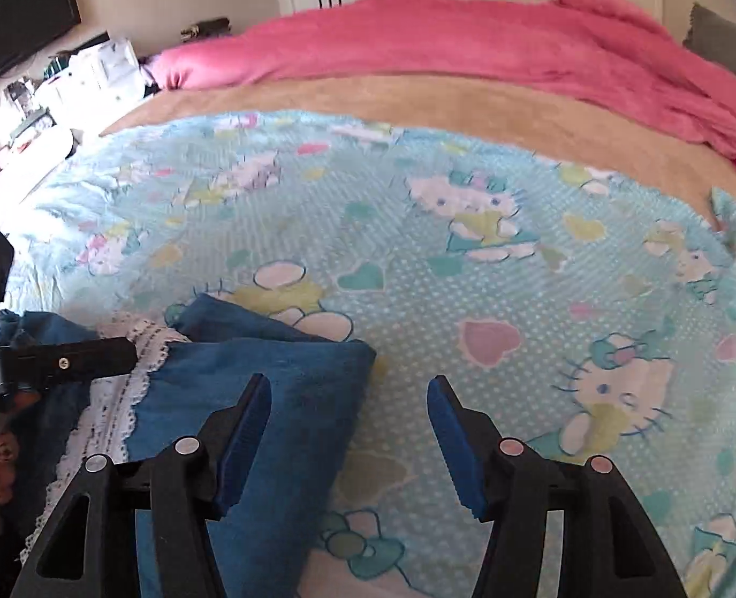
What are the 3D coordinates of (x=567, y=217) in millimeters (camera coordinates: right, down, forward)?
(167, -68, 231)

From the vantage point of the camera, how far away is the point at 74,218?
1.090 feet

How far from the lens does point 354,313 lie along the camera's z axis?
19.3 centimetres

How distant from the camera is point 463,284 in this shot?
0.202 meters

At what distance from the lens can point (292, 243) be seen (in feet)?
0.765

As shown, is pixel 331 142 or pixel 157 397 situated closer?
pixel 157 397

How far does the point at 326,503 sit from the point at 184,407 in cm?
8.0

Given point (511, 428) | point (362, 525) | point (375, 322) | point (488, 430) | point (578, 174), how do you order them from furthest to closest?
point (578, 174) > point (375, 322) > point (511, 428) > point (362, 525) > point (488, 430)

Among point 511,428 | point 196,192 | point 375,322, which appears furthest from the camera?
point 196,192

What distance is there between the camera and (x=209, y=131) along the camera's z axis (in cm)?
41.5

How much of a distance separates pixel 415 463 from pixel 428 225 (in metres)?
0.166

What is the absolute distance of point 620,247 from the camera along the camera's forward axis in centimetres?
20.5

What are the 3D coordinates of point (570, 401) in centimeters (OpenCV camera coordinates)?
(10.8, 5.3, 14.3)

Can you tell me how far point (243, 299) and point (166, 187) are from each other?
0.792 feet

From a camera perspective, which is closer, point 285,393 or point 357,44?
point 285,393

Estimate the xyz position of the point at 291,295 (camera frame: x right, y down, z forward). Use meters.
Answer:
(-0.048, -0.002, 0.204)

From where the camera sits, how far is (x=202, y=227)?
0.868 feet

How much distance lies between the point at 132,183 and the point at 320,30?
49.4cm

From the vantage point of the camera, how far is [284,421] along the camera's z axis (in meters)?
0.128

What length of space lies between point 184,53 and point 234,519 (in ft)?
3.231

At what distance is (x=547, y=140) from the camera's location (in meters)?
0.318

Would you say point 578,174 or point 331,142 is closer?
point 578,174

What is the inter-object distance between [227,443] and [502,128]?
408 mm
